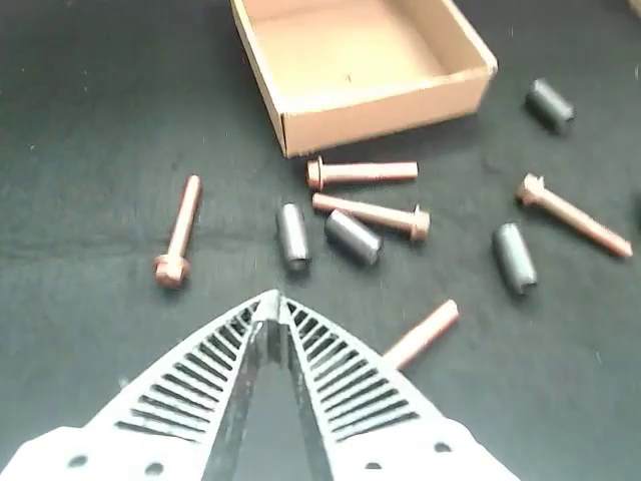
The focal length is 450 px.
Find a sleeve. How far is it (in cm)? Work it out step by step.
Location: (292, 235)
Endpoints: (288, 202), (298, 270)
Size in the image = √((298 − 288)² + (270 − 202)²) = 69 px
Physical size ≈ 4.0 cm
Distance from the camera = focal length × physical size ÷ size in the image = 450 × 4.0 ÷ 69 = 26.1 cm
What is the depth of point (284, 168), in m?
0.303
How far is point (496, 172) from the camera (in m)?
0.306
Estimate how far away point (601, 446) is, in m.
0.229
